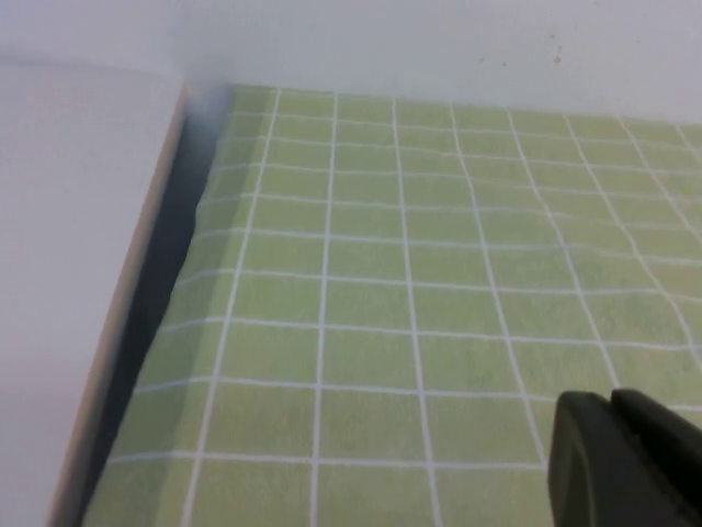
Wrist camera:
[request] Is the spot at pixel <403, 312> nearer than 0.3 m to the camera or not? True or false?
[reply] False
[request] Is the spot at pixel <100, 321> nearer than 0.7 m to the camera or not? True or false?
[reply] True
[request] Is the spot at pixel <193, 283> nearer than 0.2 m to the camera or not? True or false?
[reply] False
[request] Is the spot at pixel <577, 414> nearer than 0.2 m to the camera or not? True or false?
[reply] True
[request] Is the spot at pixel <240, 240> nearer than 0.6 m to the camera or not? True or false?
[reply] True
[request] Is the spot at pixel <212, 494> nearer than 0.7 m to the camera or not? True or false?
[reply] True
